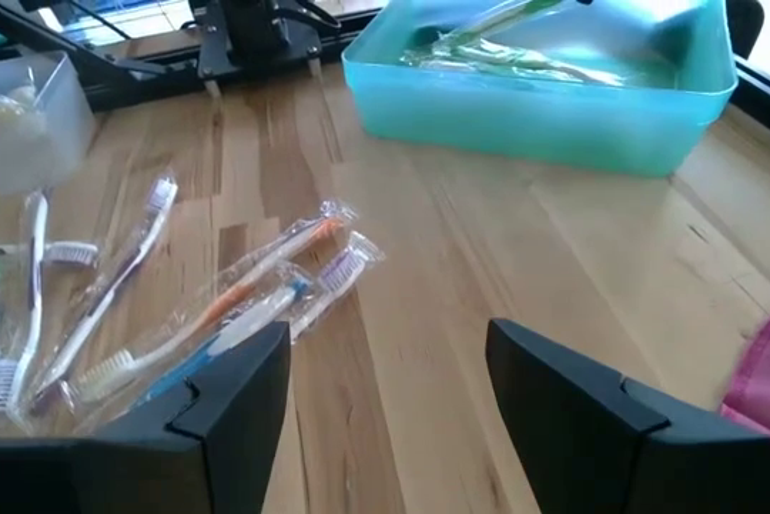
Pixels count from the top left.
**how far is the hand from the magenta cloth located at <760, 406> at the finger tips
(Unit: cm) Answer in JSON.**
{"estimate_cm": 20.7}

